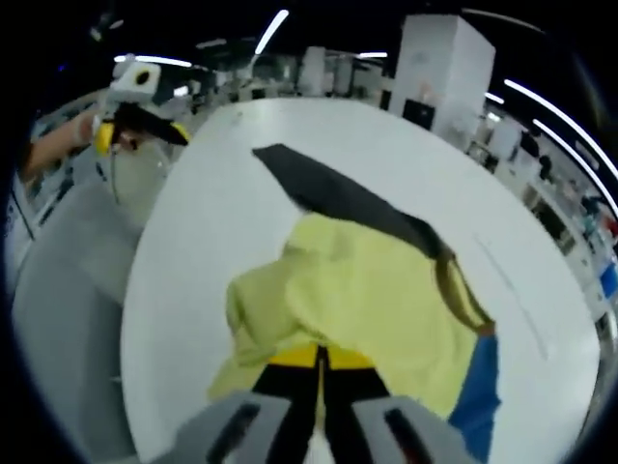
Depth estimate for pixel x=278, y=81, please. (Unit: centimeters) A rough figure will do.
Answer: Pixel x=278, y=81 sits about 385 cm away.
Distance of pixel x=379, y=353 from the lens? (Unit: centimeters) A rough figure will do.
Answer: 16 cm or so.
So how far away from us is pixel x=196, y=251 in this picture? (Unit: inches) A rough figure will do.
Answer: Close to 9 in.
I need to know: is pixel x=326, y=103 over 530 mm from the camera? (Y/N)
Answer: Y.
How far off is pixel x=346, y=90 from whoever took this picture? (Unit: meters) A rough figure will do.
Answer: Roughly 4.17 m.
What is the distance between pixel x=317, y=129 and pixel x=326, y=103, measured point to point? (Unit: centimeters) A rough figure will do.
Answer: I'd say 74 cm.
